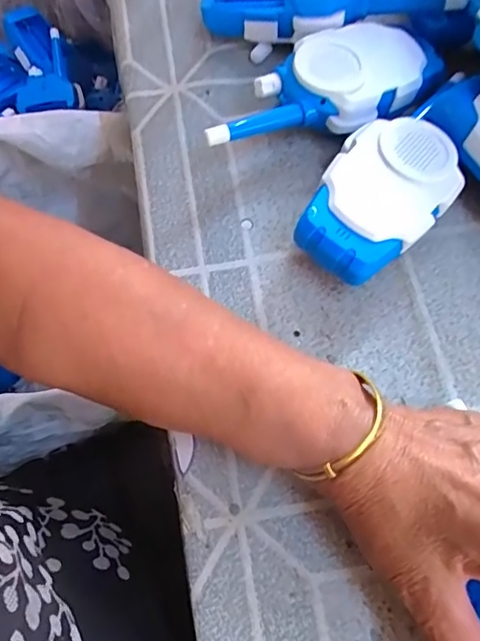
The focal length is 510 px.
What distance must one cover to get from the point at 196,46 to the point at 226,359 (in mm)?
233

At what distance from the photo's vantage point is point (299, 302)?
0.922 ft

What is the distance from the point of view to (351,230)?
0.254 metres

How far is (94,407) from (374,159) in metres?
0.253

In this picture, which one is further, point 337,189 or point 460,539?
point 337,189

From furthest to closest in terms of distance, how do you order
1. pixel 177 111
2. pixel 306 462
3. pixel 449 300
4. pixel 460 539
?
pixel 177 111
pixel 449 300
pixel 306 462
pixel 460 539

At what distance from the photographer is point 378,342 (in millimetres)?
272

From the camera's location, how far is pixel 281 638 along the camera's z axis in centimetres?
22.5

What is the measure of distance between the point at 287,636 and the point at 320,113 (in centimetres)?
26.9

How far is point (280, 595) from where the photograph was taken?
230mm

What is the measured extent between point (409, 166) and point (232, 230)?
0.103 m

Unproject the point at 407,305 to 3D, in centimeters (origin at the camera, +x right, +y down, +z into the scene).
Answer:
(9.2, -0.8, 27.8)

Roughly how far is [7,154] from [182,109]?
18.8 cm

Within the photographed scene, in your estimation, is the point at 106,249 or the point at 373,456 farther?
the point at 106,249

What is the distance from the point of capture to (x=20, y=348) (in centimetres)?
24.5

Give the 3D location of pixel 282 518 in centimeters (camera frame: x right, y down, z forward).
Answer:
(2.0, 9.4, 24.1)

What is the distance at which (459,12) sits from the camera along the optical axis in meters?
0.300

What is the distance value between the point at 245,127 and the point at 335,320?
11.9 centimetres

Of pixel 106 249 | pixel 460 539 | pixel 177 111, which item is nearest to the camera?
pixel 460 539

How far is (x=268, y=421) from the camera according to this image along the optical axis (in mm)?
212

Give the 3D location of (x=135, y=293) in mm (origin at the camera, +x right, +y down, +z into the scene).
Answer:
(-48, -12, 235)

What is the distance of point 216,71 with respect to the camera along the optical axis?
335 mm
